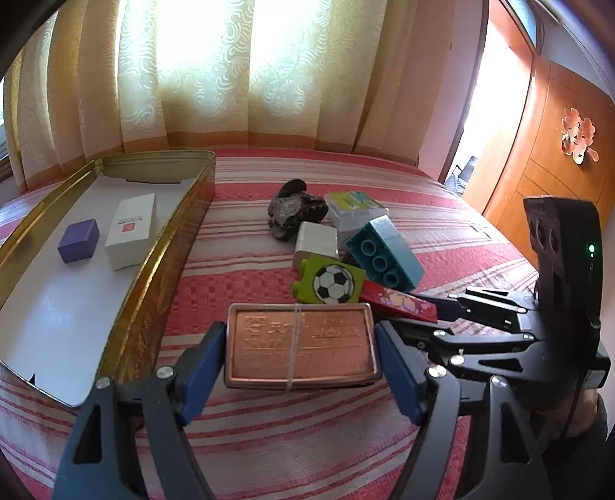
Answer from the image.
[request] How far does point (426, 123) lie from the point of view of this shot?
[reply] 511 millimeters
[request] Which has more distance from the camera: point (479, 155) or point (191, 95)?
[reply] Point (479, 155)
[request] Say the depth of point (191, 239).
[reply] 195 millimeters
